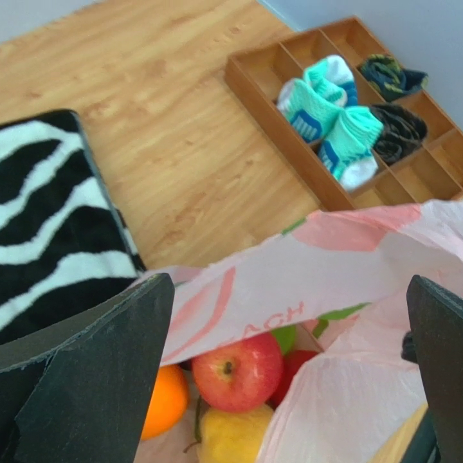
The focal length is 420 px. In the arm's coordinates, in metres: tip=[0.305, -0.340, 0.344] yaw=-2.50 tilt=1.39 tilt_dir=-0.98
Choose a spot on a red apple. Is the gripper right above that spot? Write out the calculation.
Red apple: at (238, 370)
Going straight down, the gripper lands at: (217, 386)
Gap right in the picture ≈ 0.015 m
Gap up in the picture ≈ 0.011 m
Picture right, in the arm's axes = (cos(yaw), sin(yaw)) = (cos(-2.50), sin(-2.50)) = (-0.801, -0.598)
Picture up, in the arm's axes = (-sin(yaw), cos(yaw)) = (0.598, -0.801)
Move = gap right × picture right + gap up × picture up = 0.015 × (-0.801, -0.598) + 0.011 × (0.598, -0.801) = (-0.005, -0.018) m
New position = tip + move = (0.305, -0.340) + (-0.005, -0.018) = (0.300, -0.358) m
Length of the move = √((-0.005)² + (-0.018)²) = 0.019 m
Lined up (within 0.02 m)? 0.019 < 0.02, so yes
